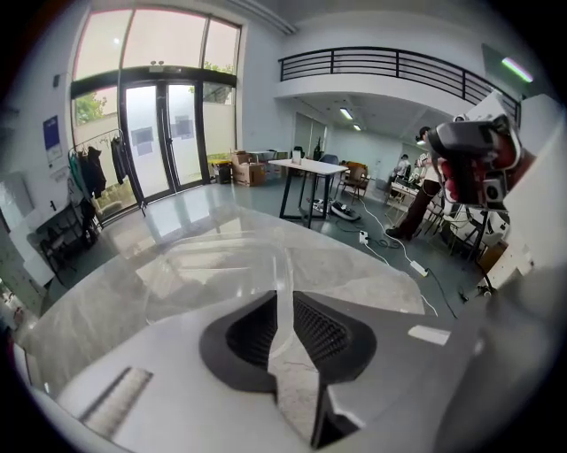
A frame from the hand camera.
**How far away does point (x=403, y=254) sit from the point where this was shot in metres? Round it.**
1.3 metres from the camera.

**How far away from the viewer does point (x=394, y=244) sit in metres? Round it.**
Looks like 1.4 metres.

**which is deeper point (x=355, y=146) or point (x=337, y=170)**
Looks like point (x=355, y=146).

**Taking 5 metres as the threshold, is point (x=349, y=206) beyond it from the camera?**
No.

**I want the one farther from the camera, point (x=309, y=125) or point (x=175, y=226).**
Point (x=309, y=125) is more distant.

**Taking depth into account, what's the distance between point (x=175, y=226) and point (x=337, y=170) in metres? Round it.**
Roughly 2.1 metres.

